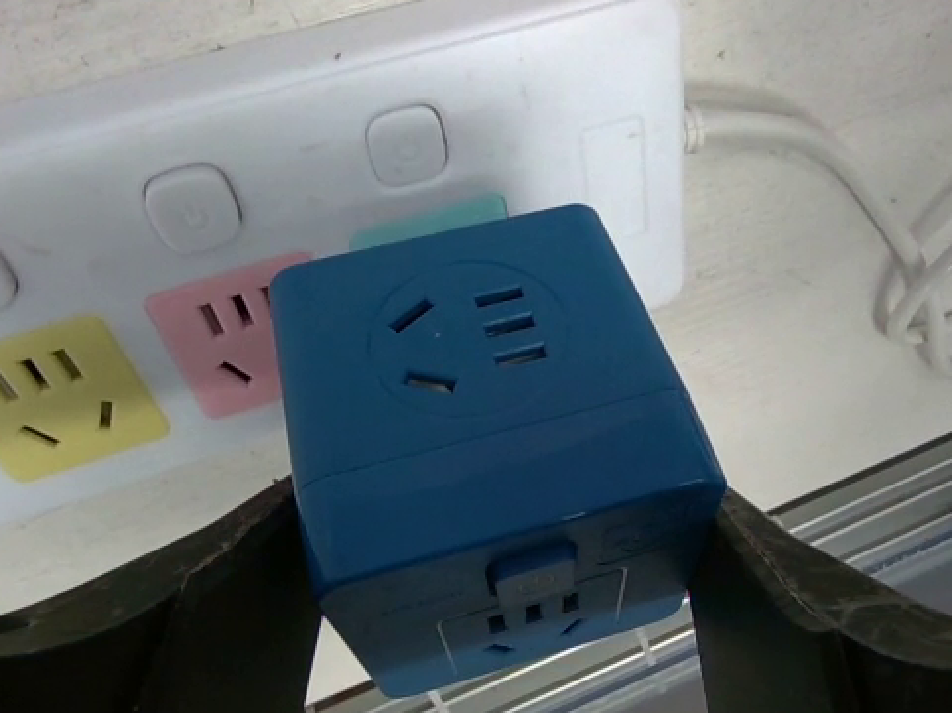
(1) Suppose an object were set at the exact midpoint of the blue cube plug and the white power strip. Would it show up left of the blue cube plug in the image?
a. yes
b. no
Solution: a.
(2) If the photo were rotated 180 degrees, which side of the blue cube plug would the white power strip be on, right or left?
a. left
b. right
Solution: b.
